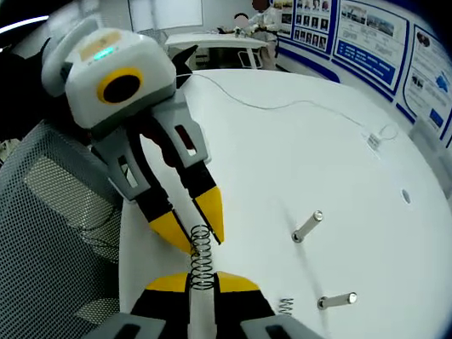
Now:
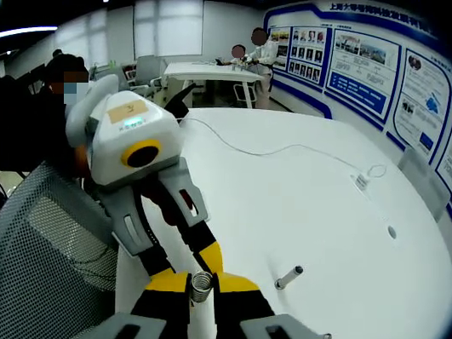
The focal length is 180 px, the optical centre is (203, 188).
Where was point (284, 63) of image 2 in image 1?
[289, 31]
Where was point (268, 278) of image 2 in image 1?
[285, 230]
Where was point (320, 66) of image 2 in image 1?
[326, 34]
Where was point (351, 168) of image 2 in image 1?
[362, 127]
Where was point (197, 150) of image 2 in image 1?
[202, 104]
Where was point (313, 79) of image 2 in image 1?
[320, 47]
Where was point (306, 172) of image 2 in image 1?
[315, 126]
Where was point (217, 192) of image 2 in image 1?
[223, 141]
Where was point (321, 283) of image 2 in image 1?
[339, 237]
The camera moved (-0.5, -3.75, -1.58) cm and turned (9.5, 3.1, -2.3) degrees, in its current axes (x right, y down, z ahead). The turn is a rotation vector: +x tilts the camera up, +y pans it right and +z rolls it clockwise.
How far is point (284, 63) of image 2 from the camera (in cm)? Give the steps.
In image 1: (289, 31)
Lens distortion: too large to triangulate
Estimated depth: about 278.6 cm
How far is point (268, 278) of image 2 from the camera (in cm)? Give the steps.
In image 1: (285, 230)
Lens distortion: too large to triangulate
Estimated depth: about 21.7 cm
